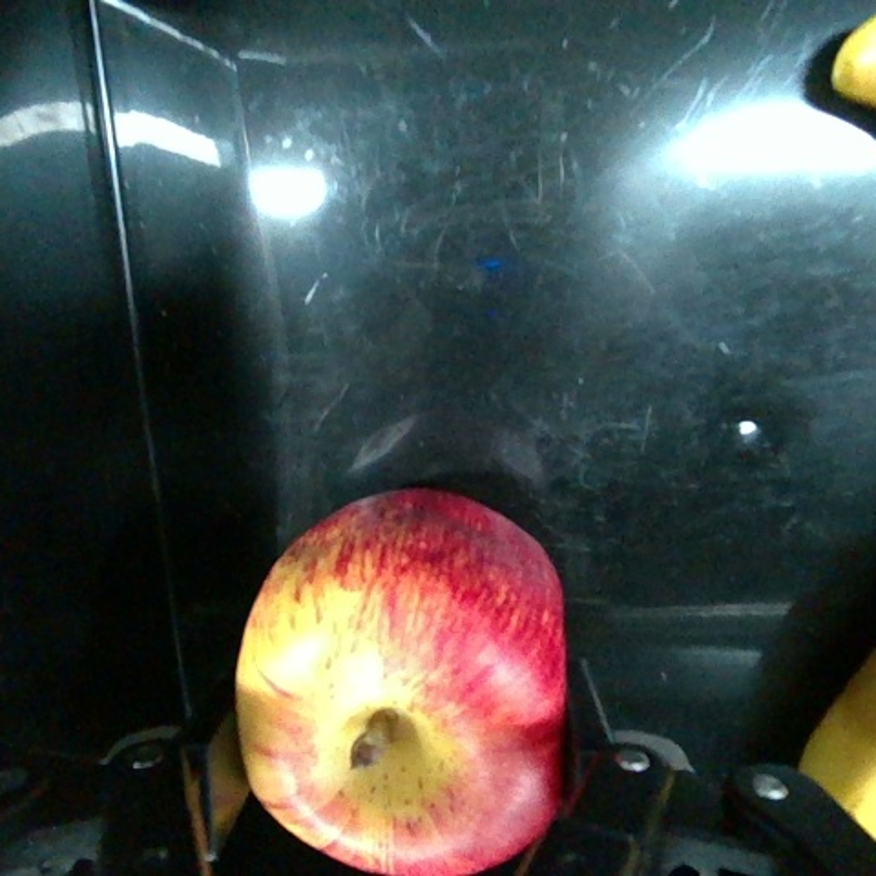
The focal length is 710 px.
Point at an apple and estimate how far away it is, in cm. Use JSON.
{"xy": [400, 665], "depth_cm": 12.0}
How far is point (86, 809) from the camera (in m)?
0.106
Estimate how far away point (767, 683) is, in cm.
18.3
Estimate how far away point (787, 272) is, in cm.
15.4
